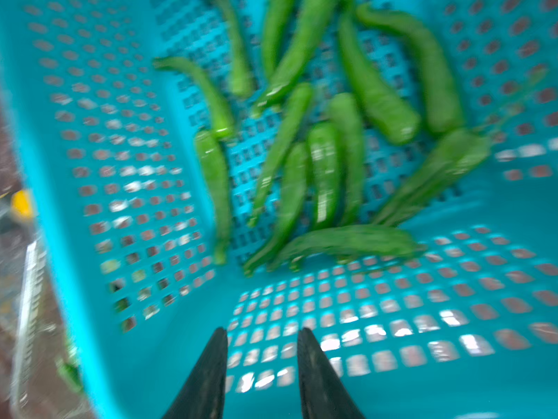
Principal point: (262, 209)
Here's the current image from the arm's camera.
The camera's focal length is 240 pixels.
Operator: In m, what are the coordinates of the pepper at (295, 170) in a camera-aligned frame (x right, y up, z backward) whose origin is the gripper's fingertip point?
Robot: (0.023, 0.073, -0.068)
